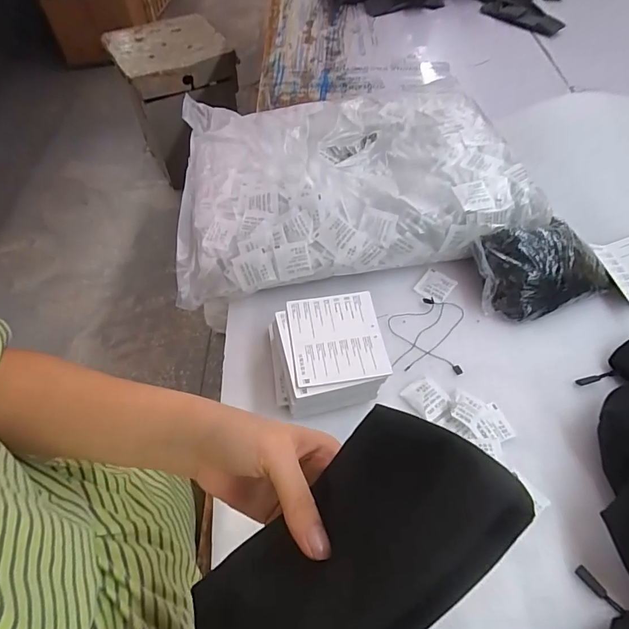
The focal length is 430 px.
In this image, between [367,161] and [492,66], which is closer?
[367,161]

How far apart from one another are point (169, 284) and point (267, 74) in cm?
86.9

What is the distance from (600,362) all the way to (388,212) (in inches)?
11.29

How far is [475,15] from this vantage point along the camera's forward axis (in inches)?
40.98

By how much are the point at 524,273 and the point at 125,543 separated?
18.46 inches

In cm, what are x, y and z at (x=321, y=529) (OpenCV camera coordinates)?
(0.3, 11.0, 22.5)

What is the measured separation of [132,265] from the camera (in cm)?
158.5

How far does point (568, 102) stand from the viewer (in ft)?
2.149

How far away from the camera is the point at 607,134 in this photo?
625mm

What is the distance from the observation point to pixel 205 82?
62.98 inches

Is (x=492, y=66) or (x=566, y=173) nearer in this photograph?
(x=566, y=173)

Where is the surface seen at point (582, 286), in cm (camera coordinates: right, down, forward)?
(31.1, -3.3, 50.4)

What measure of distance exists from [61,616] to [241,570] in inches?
3.51

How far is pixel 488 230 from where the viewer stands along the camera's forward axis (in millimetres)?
504

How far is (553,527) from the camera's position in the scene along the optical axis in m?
0.390

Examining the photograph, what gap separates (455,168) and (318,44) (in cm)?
61.4

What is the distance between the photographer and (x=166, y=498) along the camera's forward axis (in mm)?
385

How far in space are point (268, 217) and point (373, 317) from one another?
0.174 meters

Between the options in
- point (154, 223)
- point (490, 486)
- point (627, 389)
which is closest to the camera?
point (490, 486)

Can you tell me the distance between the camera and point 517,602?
36.1 cm

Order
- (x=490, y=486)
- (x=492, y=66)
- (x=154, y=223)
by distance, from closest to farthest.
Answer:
(x=490, y=486)
(x=492, y=66)
(x=154, y=223)

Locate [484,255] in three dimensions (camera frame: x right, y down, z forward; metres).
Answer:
(0.198, -0.069, 0.503)

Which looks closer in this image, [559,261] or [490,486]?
[490,486]
